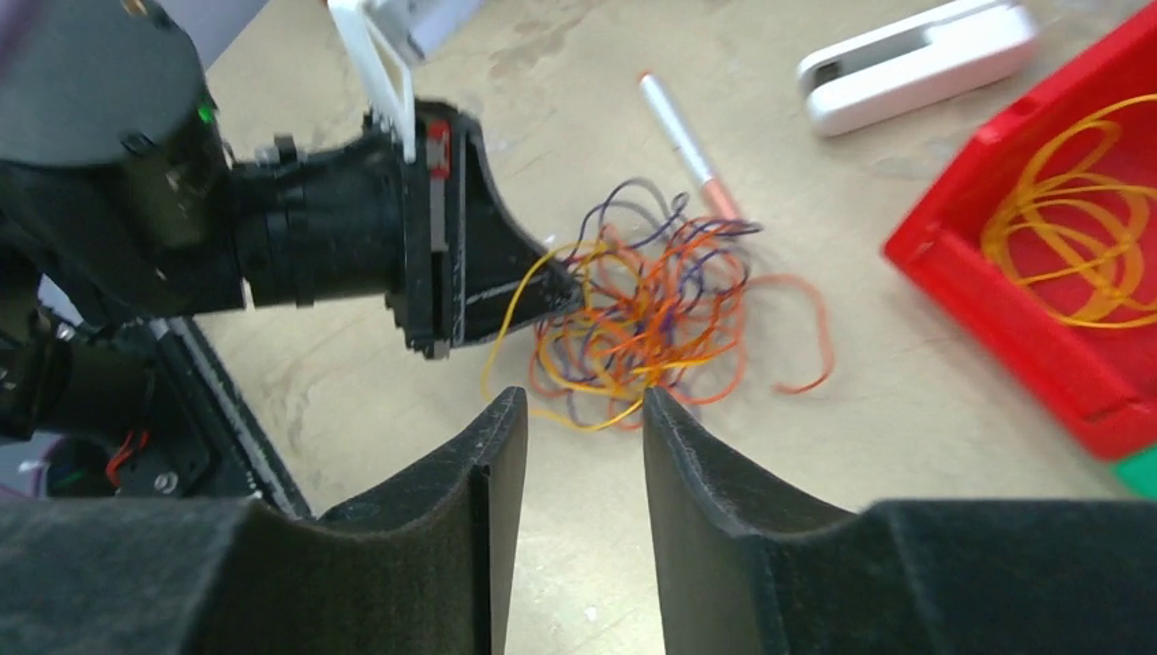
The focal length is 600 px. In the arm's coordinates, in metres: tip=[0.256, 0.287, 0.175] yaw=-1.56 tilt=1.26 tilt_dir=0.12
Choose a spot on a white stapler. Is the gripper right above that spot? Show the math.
White stapler: at (942, 53)
Where the gripper would land: (700, 474)
Error right in the image ≈ 0.138 m
Error up in the image ≈ 0.191 m
Image right, in the arm's axes = (cos(yaw), sin(yaw)) = (cos(-1.56), sin(-1.56)) = (0.011, -1.000)
Image up, in the arm's axes = (-sin(yaw), cos(yaw)) = (1.000, 0.011)
Move = error right × image right + error up × image up = 0.138 × (0.011, -1.000) + 0.191 × (1.000, 0.011) = (0.193, -0.136) m
Goal = tip + move = (0.256, 0.287) + (0.193, -0.136) = (0.449, 0.151) m
Length of the move = √(0.193² + (-0.136)²) = 0.236 m
Lined up (within 0.02 m)? 0.236 ≥ 0.02, so no
